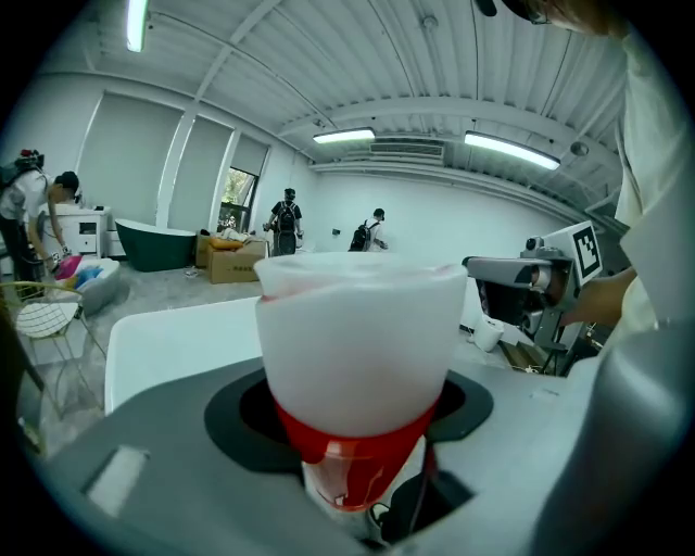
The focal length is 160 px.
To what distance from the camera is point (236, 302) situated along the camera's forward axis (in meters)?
0.728

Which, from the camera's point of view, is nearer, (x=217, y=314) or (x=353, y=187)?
(x=217, y=314)

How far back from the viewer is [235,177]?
8.276ft

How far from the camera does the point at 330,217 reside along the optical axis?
12.486ft

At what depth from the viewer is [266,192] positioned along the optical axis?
3025mm

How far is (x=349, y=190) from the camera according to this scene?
353.8 cm

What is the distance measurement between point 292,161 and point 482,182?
375.2cm

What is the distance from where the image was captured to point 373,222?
2.787m

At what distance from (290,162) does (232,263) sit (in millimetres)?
2696

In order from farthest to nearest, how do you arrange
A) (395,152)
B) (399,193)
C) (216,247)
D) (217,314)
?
(399,193) → (395,152) → (216,247) → (217,314)

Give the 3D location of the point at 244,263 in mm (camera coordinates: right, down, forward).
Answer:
(-1444, -184, 2033)

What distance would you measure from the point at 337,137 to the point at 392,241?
6.894 feet

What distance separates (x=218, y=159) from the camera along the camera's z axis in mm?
2027

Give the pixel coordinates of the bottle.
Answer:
[358, 358]

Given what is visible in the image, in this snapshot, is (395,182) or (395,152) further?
(395,182)

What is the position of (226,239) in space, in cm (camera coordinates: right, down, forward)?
(-162.9, -49.3, 184.4)

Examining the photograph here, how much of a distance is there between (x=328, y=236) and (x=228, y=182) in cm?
243.0

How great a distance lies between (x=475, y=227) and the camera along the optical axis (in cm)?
244.8
